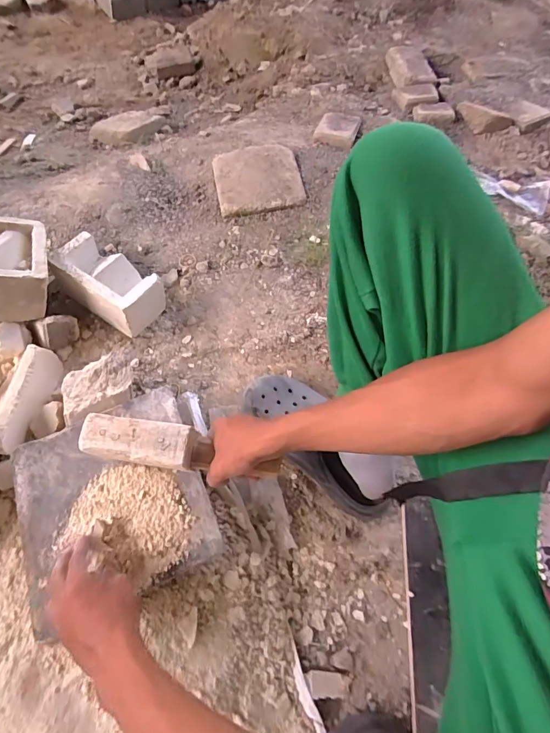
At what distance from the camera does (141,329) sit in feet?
2.442

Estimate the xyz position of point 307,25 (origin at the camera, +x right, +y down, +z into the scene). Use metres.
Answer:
(0.109, -1.201, 1.245)

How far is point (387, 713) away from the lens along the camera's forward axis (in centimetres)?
57.5

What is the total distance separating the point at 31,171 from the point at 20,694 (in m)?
1.168

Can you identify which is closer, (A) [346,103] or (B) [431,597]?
(B) [431,597]

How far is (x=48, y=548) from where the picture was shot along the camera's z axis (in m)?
0.542

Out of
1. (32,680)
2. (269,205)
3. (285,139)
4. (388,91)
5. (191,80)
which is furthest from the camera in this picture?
(191,80)

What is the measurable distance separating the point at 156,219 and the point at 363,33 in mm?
1091

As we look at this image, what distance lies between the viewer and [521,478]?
0.375 m

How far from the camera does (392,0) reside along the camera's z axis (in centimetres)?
132.4

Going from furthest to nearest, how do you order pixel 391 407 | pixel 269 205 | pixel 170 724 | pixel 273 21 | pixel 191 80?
pixel 191 80, pixel 273 21, pixel 269 205, pixel 391 407, pixel 170 724

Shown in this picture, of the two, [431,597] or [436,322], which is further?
[431,597]

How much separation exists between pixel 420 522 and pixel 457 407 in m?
0.236

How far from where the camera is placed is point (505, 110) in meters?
1.088

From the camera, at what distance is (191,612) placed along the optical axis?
55.7 centimetres

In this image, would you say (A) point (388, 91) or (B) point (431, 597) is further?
(A) point (388, 91)

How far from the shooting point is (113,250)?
81.9cm

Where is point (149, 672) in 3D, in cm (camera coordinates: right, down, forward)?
(-10.7, 24.4, 36.8)

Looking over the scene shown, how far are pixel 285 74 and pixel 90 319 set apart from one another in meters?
1.102

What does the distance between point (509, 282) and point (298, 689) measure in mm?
531

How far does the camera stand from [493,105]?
1.097 m

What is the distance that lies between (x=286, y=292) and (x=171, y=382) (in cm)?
29.5

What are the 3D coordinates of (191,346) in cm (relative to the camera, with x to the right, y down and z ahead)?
(-16.6, -4.8, 76.3)
